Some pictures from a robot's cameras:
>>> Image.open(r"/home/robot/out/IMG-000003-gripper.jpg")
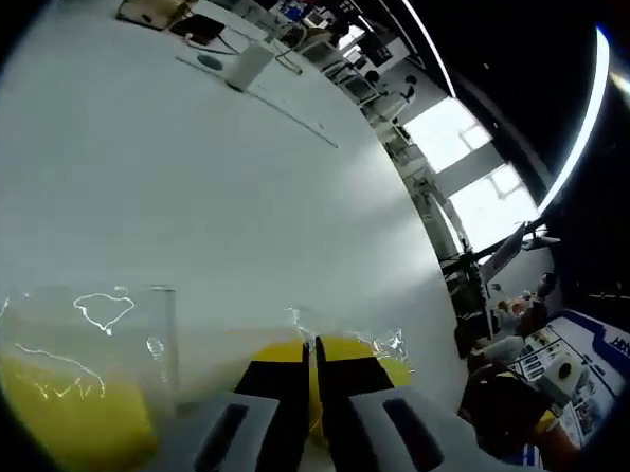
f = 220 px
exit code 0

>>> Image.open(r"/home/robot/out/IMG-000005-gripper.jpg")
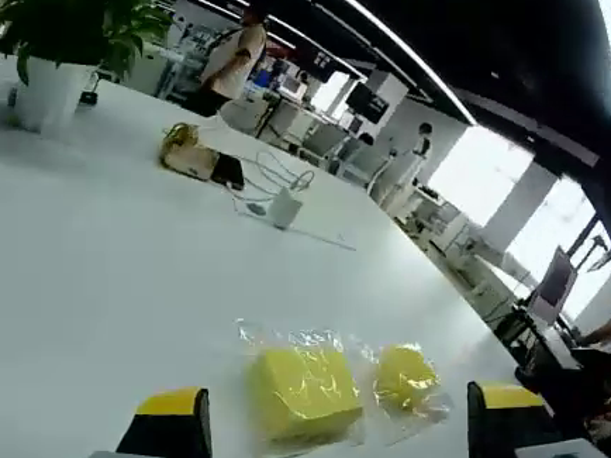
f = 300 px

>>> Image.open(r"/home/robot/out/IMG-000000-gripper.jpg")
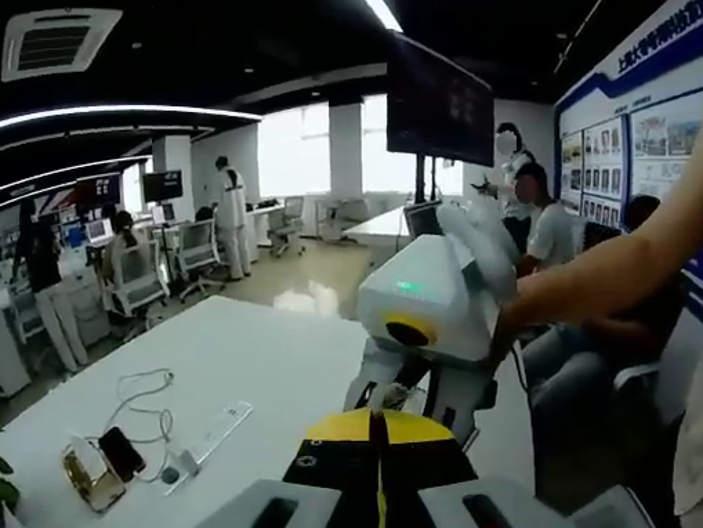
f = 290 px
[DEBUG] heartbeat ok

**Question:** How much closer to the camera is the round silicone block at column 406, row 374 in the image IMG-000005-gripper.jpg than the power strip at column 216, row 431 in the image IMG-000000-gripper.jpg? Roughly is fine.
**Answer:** 0.18 metres

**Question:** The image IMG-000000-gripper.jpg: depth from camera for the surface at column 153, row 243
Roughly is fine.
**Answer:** 2.17 metres

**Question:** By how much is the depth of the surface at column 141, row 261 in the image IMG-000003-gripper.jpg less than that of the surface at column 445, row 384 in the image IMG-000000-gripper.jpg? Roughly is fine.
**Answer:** 0.07 metres

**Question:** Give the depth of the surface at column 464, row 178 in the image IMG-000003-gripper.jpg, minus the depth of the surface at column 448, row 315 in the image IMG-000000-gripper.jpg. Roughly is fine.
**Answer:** 3.78 metres

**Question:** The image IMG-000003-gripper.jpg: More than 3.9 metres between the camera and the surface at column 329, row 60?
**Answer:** no

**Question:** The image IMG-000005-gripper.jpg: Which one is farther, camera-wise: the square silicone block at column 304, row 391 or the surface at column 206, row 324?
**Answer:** the surface at column 206, row 324

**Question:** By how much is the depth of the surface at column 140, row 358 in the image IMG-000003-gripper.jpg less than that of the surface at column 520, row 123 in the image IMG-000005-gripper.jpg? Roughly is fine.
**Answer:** 3.59 metres

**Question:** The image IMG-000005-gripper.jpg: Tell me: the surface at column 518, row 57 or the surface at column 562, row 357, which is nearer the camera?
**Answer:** the surface at column 562, row 357

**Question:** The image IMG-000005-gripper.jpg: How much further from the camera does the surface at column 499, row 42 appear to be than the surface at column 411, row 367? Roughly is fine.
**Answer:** 2.20 metres

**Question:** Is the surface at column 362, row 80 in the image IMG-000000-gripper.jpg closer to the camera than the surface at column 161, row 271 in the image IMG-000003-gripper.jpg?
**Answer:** no

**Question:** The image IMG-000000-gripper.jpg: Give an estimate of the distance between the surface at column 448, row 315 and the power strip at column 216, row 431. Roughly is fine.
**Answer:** 0.58 metres

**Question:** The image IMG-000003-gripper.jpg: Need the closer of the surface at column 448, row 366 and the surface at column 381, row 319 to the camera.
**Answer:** the surface at column 381, row 319

